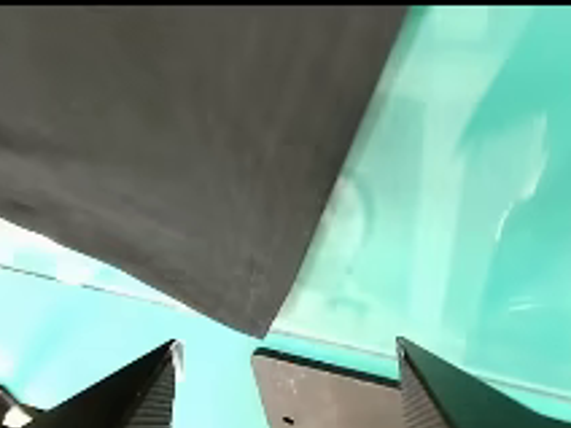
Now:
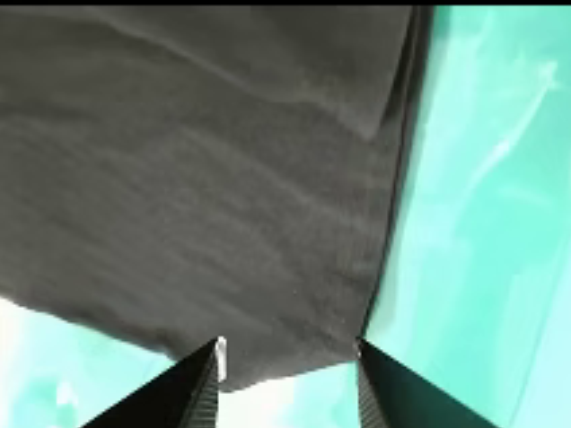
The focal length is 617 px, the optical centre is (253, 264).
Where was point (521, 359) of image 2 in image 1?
out of view
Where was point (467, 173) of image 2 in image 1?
out of view
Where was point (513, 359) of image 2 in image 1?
out of view
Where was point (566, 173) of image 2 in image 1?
out of view
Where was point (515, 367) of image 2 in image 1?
out of view
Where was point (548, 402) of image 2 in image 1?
out of view
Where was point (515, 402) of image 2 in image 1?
out of view
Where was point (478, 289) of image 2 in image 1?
out of view
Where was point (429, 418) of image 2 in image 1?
on the gripper
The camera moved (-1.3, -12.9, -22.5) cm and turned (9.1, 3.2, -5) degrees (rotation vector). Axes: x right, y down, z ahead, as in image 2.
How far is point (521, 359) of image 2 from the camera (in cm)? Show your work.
Same point in image 1: out of view, so can't triangulate
Depth ≈ 29.3 cm
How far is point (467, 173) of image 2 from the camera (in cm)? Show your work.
Same point in image 1: out of view, so can't triangulate
Depth ≈ 24.3 cm
